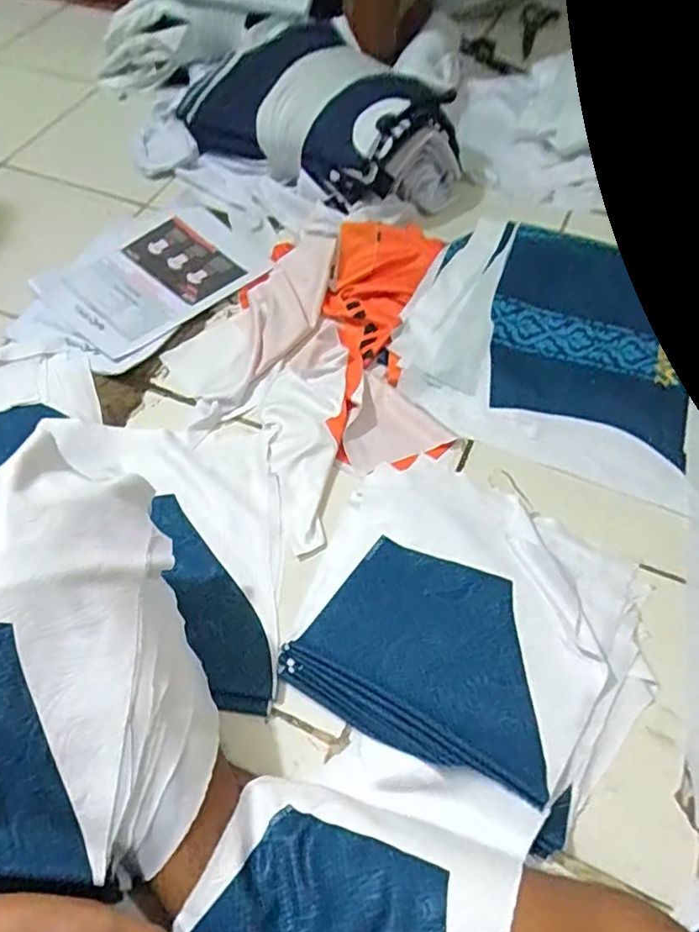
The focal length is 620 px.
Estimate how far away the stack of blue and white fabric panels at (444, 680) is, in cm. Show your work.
Opposite edges: (320, 562), (622, 742)
True size ≈ 33.9 cm
Size in pixels = √((622 - 320)² + (742 - 562)²) = 352 px
Depth = focal length · true size / size in pixels = 620 · 33.9 / 352 = 59.7 cm
